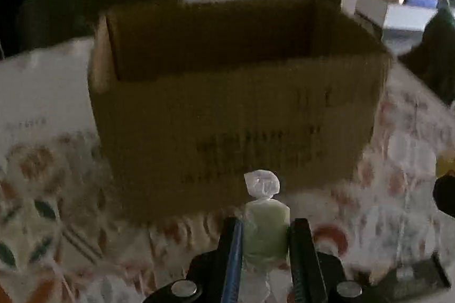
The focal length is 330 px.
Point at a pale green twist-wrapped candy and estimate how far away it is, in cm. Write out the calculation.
Location: (264, 217)
Endpoints: (266, 170), (266, 261)
Apparent size = 261 − 170 = 91 px
Actual size ≈ 3.6 cm
Distance = focal length × actual size / apparent size = 330 × 3.6 / 91 = 13.1 cm
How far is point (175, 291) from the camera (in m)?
0.078
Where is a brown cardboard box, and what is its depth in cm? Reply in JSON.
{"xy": [203, 95], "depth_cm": 20.0}
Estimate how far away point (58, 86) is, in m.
0.429
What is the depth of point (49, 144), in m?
0.340
